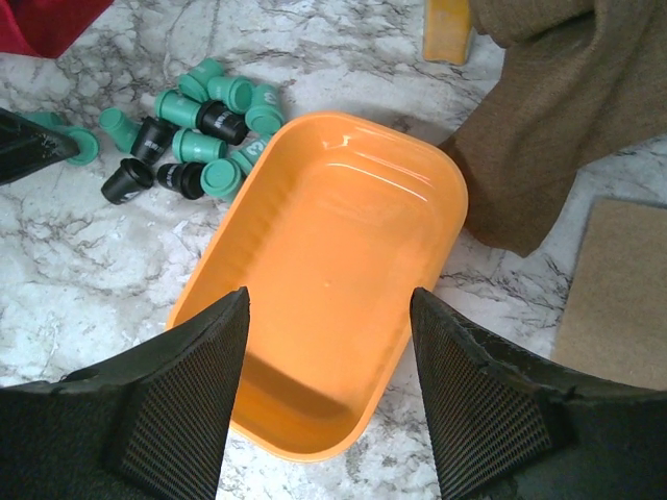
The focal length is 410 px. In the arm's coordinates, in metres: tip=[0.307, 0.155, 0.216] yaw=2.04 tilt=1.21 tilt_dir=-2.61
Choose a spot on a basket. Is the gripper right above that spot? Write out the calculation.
Basket: at (344, 208)
Going straight down, the gripper lands at: (370, 350)
Gap right in the image ≈ -0.019 m
Gap up in the image ≈ 0.124 m
Image right, in the arm's axes = (cos(yaw), sin(yaw)) = (cos(2.04), sin(2.04)) = (-0.452, 0.892)
Image up, in the arm's axes = (-sin(yaw), cos(yaw)) = (-0.892, -0.452)
Move = gap right × image right + gap up × image up = -0.019 × (-0.452, 0.892) + 0.124 × (-0.892, -0.452) = (-0.102, -0.073) m
New position = tip + move = (0.307, 0.155) + (-0.102, -0.073) = (0.205, 0.082) m
Distance to move = √((-0.102)² + (-0.073)²) = 0.125 m
Lined up (within 0.02 m)? 0.125 ≥ 0.02, so no
